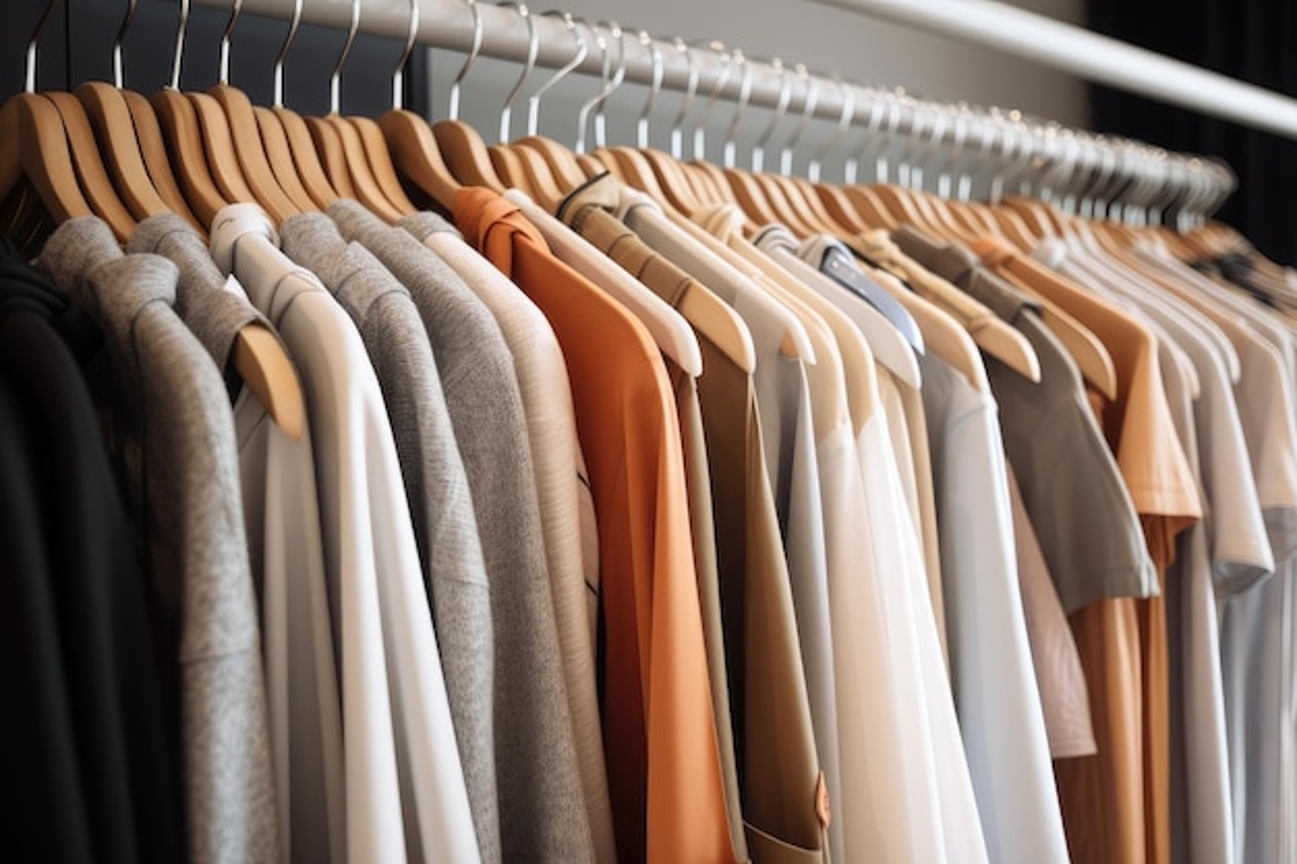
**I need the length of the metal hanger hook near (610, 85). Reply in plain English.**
0.1m.

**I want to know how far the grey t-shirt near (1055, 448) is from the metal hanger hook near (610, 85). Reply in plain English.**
About 0.5m.

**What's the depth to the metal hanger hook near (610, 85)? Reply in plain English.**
About 1.7m from the camera.

